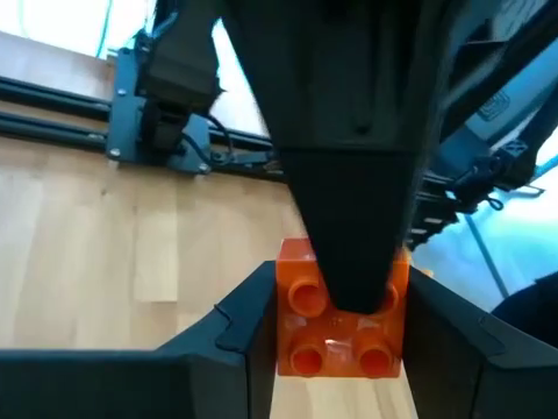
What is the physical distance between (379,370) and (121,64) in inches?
22.39

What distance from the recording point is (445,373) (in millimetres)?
68

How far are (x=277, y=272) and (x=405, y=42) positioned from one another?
0.056 metres

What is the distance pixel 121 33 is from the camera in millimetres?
635

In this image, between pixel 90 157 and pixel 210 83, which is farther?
pixel 90 157

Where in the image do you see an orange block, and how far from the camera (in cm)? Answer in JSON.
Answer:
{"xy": [342, 314], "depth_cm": 9.2}

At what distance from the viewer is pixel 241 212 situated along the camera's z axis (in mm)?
529

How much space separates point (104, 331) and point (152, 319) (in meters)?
0.046

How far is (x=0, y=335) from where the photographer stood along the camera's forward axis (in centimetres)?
33.5

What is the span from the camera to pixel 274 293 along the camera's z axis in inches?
3.31

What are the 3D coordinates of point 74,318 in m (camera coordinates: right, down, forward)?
(-0.193, 0.103, 0.367)

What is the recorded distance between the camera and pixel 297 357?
3.67 inches

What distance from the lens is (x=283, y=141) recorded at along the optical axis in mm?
72

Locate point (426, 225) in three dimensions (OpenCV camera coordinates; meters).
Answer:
(0.308, 0.033, 0.766)

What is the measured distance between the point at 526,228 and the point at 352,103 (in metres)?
2.993

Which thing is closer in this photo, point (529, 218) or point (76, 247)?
point (76, 247)

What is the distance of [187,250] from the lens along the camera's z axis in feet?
1.511

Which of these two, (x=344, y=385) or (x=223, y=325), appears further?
(x=344, y=385)
